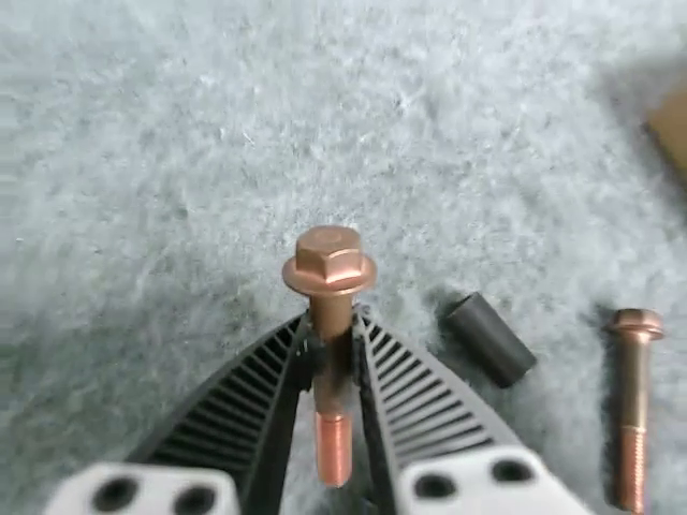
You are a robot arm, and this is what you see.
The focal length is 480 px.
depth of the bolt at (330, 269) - 4.0 inches.
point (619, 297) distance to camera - 8.3 inches.
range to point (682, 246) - 8.9 inches.
